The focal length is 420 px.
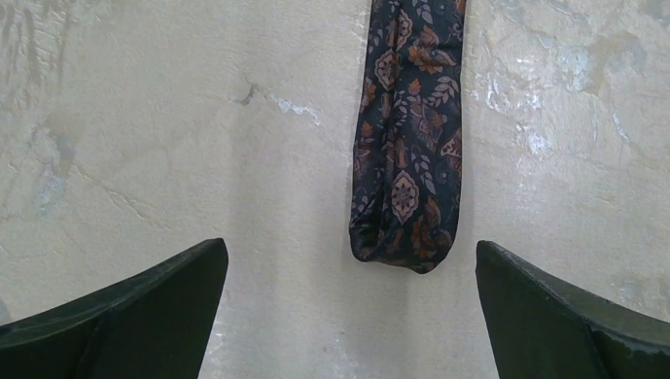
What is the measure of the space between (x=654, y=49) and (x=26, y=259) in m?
0.345

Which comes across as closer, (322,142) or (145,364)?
(145,364)

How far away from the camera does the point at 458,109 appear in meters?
0.191

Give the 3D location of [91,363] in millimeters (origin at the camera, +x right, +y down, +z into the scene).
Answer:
(-44, 32, 80)

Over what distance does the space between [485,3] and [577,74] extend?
2.36 inches

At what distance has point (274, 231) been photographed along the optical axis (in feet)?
0.720

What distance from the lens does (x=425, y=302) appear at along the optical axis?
0.693ft

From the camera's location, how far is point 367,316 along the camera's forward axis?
0.214 metres

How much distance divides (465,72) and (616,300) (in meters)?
0.139

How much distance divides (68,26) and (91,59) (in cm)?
2.2

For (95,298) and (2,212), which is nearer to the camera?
(95,298)

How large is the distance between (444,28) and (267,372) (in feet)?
0.638

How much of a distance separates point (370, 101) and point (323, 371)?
0.454 feet

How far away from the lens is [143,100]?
0.745 ft

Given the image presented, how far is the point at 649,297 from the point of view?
0.655 feet

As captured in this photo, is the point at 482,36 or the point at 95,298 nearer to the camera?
the point at 95,298

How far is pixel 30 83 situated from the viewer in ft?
0.765

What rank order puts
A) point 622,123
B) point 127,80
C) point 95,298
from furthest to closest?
point 127,80, point 622,123, point 95,298

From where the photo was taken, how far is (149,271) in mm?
113

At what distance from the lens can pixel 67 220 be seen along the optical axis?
0.230 m

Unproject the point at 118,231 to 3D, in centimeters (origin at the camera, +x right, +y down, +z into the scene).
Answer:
(-11.2, 2.2, 22.8)

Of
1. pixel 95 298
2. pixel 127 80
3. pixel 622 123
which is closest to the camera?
pixel 95 298

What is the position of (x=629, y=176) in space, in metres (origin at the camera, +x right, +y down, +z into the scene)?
(0.151, -0.007, 0.201)
